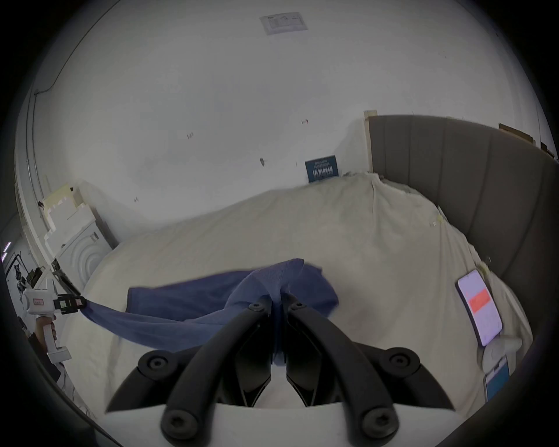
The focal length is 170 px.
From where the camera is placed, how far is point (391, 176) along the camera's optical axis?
59.3 cm

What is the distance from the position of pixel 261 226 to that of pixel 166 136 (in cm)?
80.2

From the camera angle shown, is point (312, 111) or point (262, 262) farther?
point (312, 111)

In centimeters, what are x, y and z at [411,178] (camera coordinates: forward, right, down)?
(45.7, 47.4, -16.3)

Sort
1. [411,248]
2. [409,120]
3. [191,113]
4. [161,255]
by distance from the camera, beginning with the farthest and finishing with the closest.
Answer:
1. [191,113]
2. [161,255]
3. [409,120]
4. [411,248]

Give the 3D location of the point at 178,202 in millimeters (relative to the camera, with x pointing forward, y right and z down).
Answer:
(945, -662, -142)

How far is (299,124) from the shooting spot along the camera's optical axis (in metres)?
0.755

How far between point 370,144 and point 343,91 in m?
0.322

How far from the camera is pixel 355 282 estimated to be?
304 mm

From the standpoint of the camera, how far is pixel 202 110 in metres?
0.683

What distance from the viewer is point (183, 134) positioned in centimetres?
74.0

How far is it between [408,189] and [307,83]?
27.28 inches

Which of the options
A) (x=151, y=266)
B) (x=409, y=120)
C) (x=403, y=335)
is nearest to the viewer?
(x=403, y=335)

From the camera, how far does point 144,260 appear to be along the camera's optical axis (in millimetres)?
622

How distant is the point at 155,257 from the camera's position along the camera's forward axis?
24.51 inches

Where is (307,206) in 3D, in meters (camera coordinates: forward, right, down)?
(0.637, 0.106, -0.069)

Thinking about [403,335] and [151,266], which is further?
[151,266]

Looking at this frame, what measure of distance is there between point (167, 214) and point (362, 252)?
1.175 m

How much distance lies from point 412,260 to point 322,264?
8.35 inches

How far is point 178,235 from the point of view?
2.477ft

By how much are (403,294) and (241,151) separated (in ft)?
2.939

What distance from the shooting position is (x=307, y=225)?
52.3 cm
